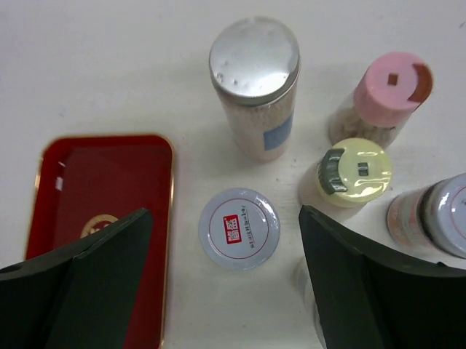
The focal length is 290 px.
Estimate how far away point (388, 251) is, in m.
0.09
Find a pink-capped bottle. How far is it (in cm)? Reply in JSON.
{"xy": [397, 83], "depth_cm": 20.5}
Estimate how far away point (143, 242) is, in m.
0.14
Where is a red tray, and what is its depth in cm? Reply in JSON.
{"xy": [95, 179], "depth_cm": 33.9}
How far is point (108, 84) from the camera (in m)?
0.37
